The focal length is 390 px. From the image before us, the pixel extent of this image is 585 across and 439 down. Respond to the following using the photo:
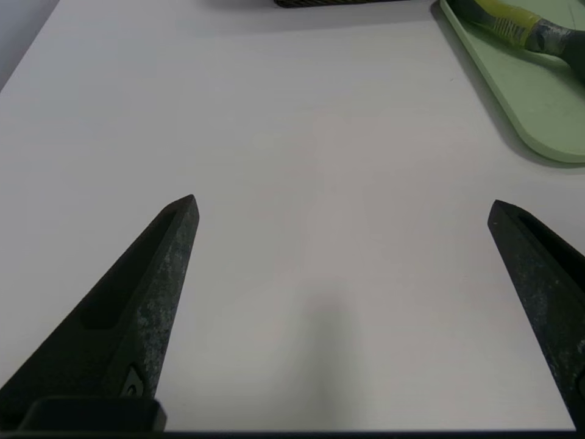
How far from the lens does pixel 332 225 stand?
0.248 meters

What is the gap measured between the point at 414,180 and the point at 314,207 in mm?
72

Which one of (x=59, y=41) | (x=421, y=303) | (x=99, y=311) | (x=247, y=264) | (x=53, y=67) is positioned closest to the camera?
(x=99, y=311)

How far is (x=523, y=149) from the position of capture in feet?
0.906

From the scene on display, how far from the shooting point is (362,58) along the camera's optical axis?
359 mm

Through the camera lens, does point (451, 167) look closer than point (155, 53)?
Yes

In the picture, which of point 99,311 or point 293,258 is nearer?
point 99,311

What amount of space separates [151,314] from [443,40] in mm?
384

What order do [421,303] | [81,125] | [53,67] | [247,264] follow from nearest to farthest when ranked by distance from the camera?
[421,303] → [247,264] → [81,125] → [53,67]

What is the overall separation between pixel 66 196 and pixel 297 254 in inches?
6.67

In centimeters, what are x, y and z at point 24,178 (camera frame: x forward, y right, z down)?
(29.2, -19.4, -2.9)

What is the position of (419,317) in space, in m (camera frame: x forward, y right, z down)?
(0.207, 0.068, 0.053)

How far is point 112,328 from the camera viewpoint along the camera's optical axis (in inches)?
2.95

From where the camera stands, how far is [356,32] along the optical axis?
387 mm

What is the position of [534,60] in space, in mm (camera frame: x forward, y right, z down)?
(339, 216, -142)

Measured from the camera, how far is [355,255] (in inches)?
9.18

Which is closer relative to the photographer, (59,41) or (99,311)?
(99,311)

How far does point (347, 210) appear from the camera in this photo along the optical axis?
0.834 ft

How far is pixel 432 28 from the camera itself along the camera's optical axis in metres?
0.384

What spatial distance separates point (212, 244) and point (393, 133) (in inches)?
6.24

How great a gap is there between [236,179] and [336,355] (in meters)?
0.139

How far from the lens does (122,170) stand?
0.290 m

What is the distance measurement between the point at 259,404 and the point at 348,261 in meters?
0.091
